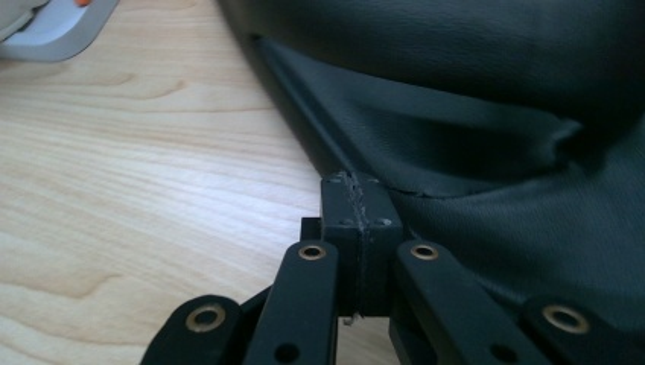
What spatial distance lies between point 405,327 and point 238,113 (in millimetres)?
122

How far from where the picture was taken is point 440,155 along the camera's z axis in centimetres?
11.3

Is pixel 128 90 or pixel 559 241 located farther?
pixel 128 90

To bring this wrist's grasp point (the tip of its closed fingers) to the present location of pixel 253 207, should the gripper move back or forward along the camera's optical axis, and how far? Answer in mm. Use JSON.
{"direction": "forward", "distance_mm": 24}

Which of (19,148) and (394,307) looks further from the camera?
(19,148)

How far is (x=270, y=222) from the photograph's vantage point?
132mm

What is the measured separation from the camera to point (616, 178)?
0.094 m

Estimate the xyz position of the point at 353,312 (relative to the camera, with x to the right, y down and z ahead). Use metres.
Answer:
(0.008, 0.032, 0.081)

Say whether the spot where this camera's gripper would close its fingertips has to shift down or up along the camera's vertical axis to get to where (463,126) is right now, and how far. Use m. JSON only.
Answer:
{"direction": "up", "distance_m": 0.026}

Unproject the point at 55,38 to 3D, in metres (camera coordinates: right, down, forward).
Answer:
(-0.151, -0.081, 0.186)

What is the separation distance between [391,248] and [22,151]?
7.85 inches

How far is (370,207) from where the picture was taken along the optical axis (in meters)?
0.085

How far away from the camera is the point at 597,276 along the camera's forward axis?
87 mm

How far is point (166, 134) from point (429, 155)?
0.122 m

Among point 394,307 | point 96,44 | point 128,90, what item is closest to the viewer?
point 394,307

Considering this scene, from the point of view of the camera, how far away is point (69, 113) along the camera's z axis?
17.8 centimetres

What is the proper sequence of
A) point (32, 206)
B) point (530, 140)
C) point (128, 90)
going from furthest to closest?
point (128, 90), point (32, 206), point (530, 140)

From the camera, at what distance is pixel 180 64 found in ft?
0.586

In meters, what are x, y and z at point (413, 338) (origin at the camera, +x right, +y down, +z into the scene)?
(0.019, 0.033, 0.070)

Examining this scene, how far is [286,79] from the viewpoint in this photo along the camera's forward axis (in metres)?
0.144

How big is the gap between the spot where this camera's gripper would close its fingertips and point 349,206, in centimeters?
2.5

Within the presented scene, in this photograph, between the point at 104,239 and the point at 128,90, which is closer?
the point at 104,239

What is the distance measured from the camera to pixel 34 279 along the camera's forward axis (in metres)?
0.140

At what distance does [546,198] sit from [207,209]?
0.122m

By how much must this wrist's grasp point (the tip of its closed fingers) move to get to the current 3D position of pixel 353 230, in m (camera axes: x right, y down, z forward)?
(-0.001, 0.005, -0.035)

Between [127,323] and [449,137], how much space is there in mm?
138
